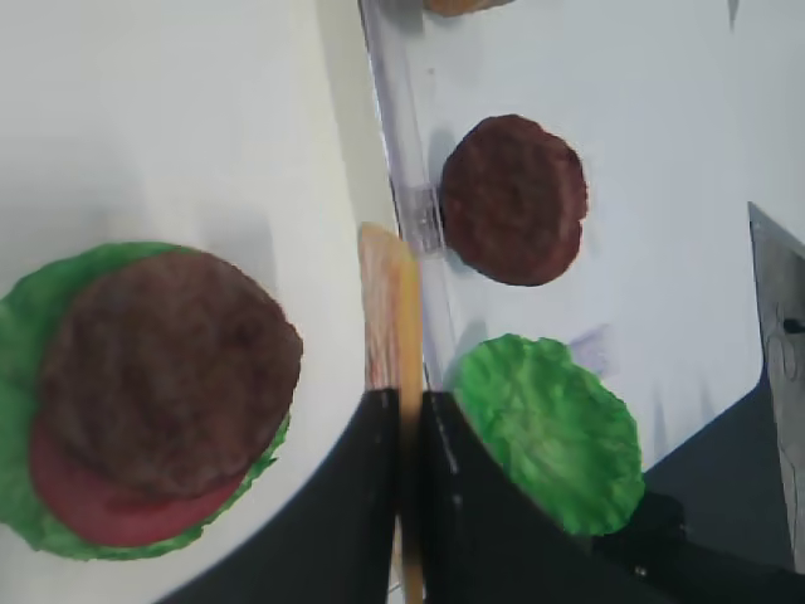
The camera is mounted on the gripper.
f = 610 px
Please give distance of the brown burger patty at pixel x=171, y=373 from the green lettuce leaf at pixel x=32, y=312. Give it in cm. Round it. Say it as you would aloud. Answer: five centimetres
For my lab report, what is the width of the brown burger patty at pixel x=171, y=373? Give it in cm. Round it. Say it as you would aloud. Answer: nine centimetres
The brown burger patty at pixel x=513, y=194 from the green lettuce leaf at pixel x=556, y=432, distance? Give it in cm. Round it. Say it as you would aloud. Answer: thirteen centimetres
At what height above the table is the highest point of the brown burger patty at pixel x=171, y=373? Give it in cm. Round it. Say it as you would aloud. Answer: five centimetres
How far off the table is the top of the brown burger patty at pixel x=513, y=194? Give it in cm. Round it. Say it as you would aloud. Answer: nine centimetres
